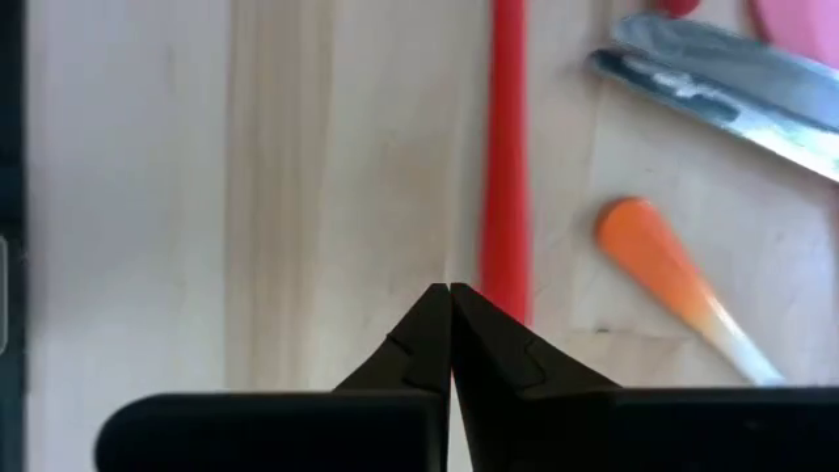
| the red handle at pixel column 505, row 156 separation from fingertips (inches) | 2.3 |
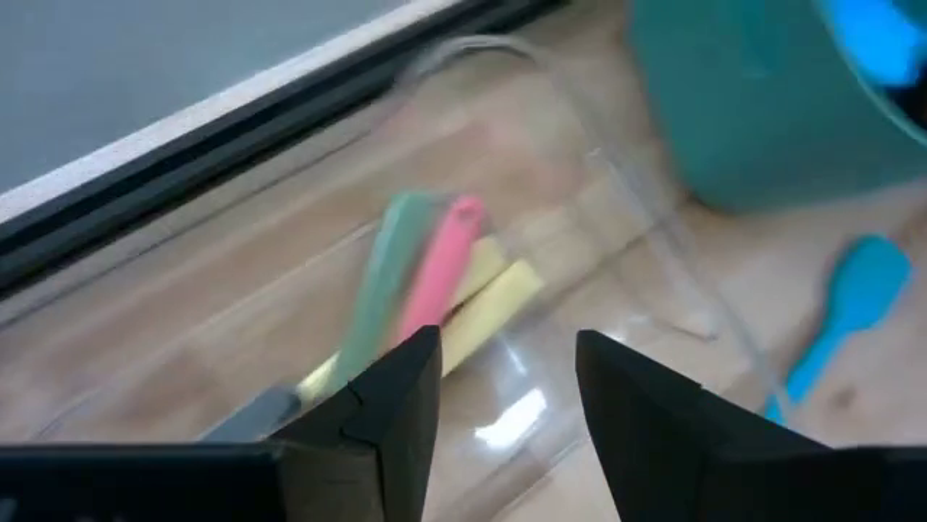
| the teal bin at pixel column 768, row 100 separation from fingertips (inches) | 6.2 |
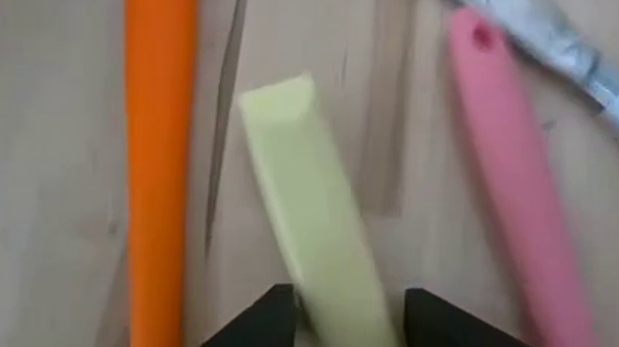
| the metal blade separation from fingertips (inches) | 3.1 |
